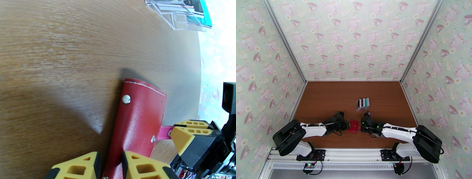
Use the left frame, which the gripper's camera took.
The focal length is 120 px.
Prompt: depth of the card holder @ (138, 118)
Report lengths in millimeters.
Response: 89 millimeters

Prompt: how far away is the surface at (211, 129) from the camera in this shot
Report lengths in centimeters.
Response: 13.8 centimeters

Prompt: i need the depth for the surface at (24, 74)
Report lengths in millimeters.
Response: 49 millimeters

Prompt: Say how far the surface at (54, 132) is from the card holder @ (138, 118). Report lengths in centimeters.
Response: 5.8 centimeters

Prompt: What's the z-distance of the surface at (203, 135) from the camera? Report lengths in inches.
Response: 4.6 inches

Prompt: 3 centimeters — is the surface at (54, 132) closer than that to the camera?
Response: no

